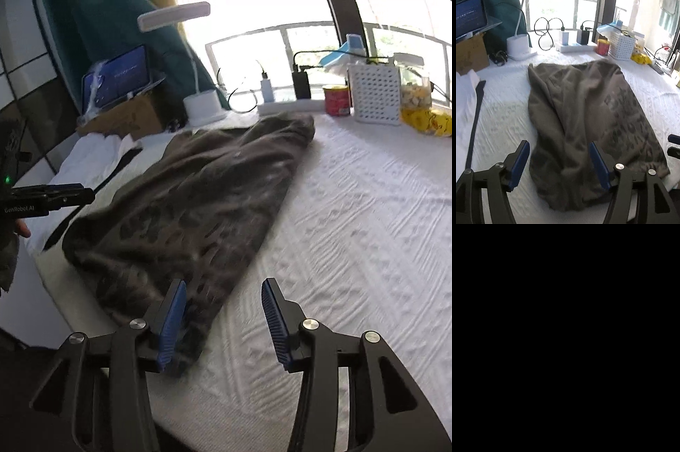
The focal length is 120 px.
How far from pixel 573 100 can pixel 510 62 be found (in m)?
0.284

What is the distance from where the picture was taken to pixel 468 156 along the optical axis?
5.46 inches

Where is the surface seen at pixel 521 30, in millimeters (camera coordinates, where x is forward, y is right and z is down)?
(336, -169, -310)

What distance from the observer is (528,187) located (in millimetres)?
137

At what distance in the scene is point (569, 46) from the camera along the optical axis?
0.411 m

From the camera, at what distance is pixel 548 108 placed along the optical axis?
20.9 centimetres

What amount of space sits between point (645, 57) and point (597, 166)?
0.568 m

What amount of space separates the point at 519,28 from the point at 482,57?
173 millimetres

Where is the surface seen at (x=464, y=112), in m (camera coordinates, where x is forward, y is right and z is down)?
(0.174, -0.215, 0.000)

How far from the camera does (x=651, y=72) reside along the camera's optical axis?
40.9cm

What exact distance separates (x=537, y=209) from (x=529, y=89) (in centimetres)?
24.4

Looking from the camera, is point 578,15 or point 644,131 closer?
point 644,131

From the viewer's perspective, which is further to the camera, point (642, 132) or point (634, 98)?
point (634, 98)

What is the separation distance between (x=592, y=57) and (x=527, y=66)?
24.7cm

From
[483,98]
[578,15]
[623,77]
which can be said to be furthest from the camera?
[578,15]

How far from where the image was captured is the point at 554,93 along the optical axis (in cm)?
23.1

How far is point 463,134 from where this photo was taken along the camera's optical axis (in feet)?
0.493

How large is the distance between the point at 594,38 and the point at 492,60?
50.4 centimetres

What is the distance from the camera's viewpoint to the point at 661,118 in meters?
0.247

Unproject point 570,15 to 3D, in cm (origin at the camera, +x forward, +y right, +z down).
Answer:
(143.3, 7.2, -157.2)

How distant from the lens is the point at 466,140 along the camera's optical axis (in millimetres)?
147

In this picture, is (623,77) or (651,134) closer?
(651,134)

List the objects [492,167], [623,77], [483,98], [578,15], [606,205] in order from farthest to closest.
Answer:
[578,15] → [623,77] → [483,98] → [606,205] → [492,167]
